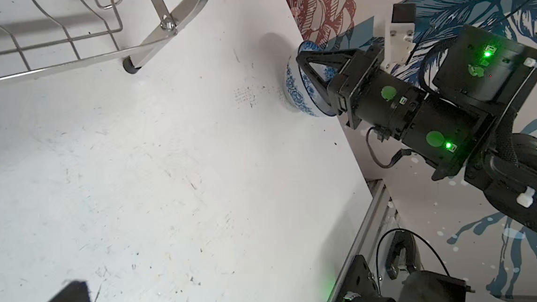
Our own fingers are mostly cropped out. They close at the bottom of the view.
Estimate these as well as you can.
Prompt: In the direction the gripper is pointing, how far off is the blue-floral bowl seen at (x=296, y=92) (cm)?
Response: 37.9 cm

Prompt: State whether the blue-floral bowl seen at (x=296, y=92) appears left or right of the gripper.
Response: Right

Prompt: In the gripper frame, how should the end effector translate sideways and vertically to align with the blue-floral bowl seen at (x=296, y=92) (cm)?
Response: 8.6 cm right; 10.1 cm down

